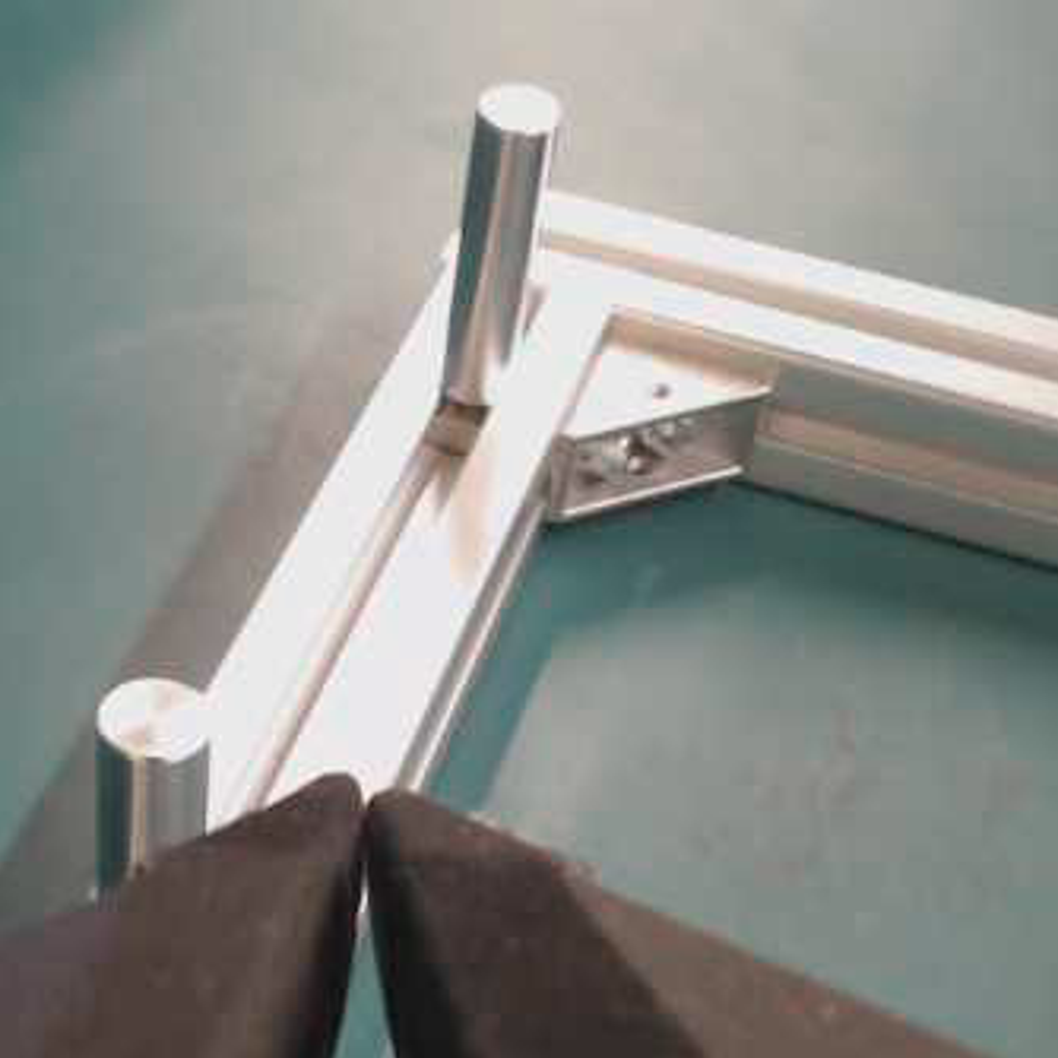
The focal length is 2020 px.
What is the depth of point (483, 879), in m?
0.117
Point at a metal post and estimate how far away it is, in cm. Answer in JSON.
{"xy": [514, 112], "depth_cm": 30.4}
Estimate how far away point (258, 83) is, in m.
0.459
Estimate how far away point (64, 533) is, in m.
0.346
